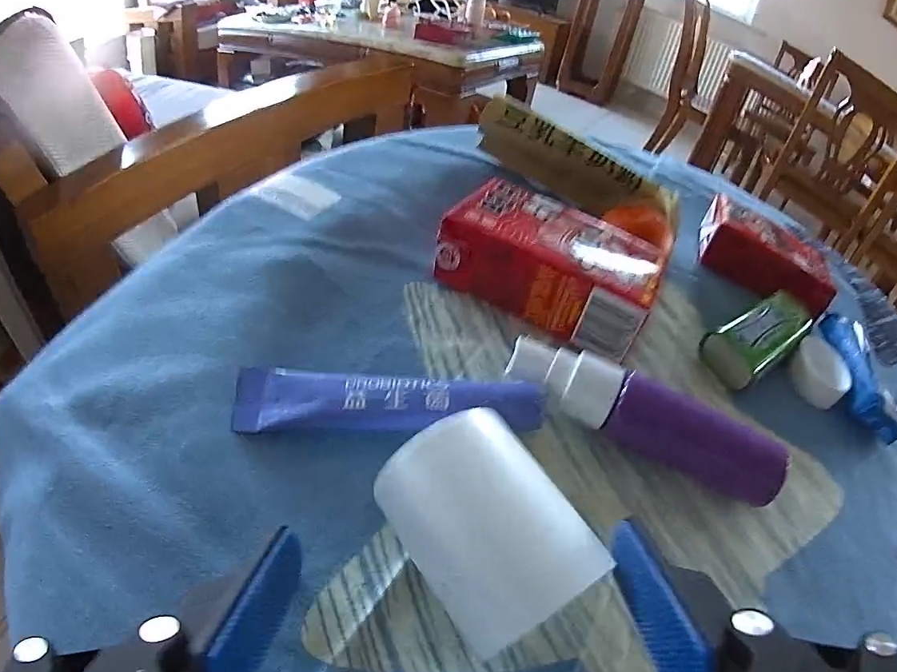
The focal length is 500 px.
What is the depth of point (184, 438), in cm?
14.1
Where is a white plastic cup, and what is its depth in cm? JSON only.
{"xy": [488, 529], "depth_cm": 10.0}
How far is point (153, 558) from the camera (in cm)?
11.5
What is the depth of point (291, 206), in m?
0.217
